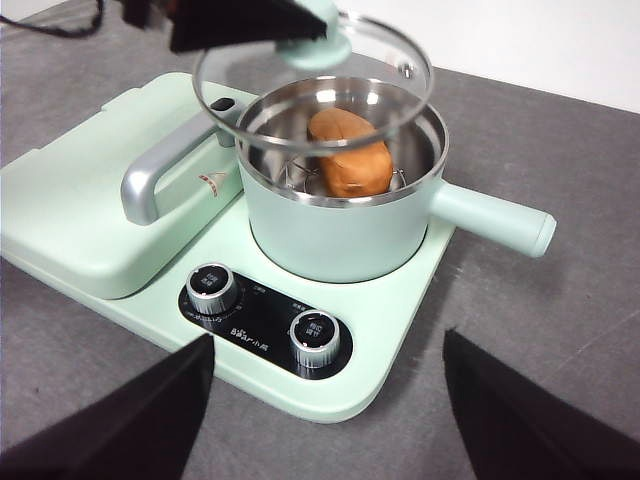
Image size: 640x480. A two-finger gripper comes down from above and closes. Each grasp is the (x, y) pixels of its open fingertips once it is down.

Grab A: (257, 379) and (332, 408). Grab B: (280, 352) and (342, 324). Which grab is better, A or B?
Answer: B

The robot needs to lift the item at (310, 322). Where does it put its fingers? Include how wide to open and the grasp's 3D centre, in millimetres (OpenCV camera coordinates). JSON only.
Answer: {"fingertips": [[275, 342], [355, 342]], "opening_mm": 54, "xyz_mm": [-8, 71, 306]}

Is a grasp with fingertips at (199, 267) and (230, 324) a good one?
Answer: Yes

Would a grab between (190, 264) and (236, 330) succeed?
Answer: Yes

